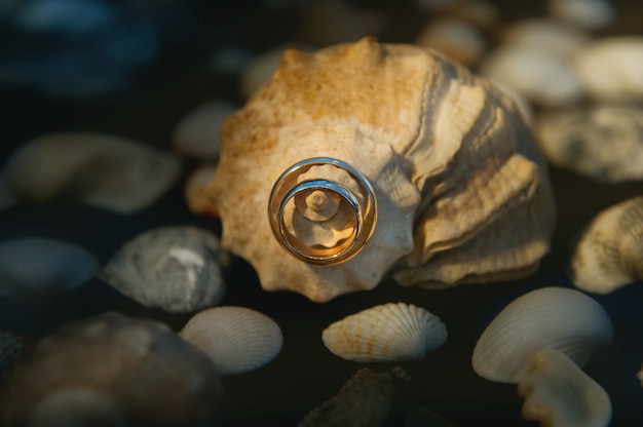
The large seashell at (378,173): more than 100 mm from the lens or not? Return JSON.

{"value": true}

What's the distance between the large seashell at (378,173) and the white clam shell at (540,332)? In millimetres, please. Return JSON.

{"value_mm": 42}

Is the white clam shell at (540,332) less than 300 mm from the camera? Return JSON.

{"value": true}

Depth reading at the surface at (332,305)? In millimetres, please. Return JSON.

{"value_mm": 224}

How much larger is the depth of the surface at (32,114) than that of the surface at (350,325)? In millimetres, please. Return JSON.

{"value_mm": 44}

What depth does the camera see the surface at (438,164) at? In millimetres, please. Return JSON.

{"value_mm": 212}

